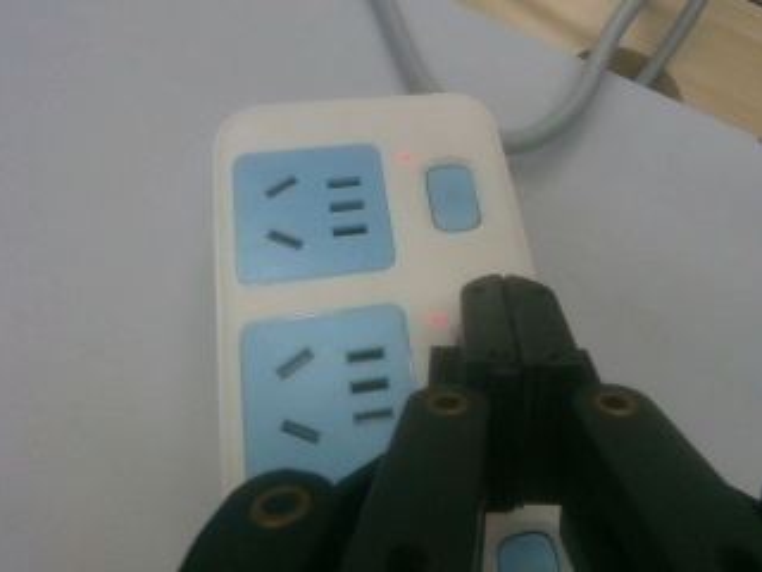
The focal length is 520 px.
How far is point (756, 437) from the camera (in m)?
0.14
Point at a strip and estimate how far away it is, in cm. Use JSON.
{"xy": [310, 132], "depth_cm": 12.7}
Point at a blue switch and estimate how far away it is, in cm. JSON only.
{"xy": [451, 199], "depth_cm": 12.5}
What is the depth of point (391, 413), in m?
0.10
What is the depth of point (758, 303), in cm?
15.8
